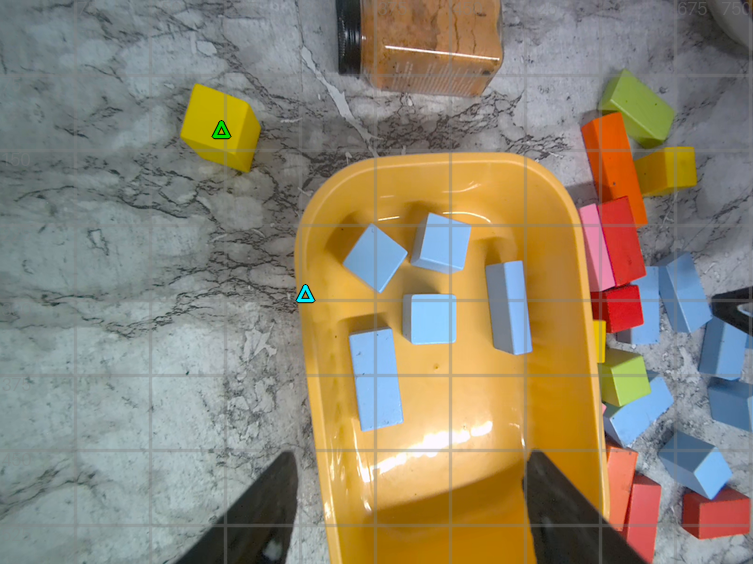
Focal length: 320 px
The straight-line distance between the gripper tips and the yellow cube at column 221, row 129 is 0.187 m.
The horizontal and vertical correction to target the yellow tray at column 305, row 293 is 0.048 m left and 0.017 m up.
